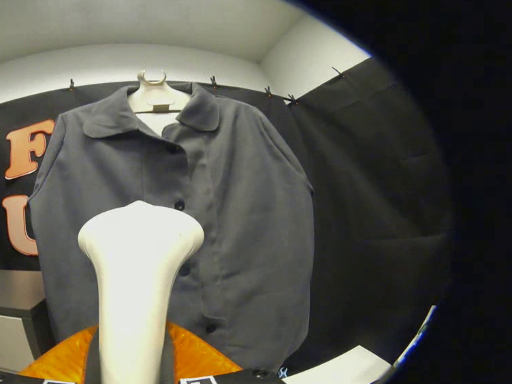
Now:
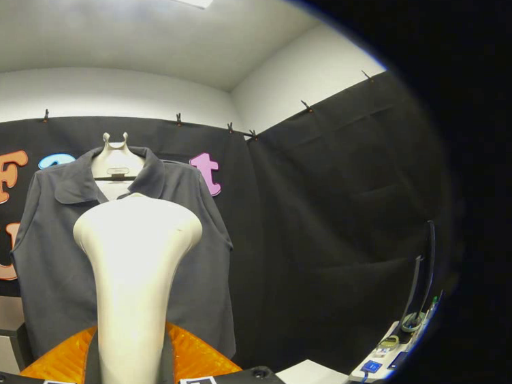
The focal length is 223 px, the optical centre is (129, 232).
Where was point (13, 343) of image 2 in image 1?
[26, 326]
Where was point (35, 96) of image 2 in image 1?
[58, 72]
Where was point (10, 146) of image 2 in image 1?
[36, 117]
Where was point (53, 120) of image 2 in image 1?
[80, 88]
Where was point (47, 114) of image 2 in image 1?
[72, 83]
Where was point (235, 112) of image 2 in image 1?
[269, 80]
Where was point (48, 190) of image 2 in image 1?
[74, 127]
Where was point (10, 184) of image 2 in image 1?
[39, 153]
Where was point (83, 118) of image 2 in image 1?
[112, 84]
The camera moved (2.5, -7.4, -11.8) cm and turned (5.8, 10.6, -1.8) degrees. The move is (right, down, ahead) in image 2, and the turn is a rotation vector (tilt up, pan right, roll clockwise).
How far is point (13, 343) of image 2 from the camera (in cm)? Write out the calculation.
Same point in image 1: (26, 326)
Lens distortion: too large to triangulate
Estimated depth ≈ 34.6 cm
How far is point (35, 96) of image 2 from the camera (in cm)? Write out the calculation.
Same point in image 1: (58, 72)
Lens distortion: too large to triangulate
Estimated depth ≈ 160.4 cm
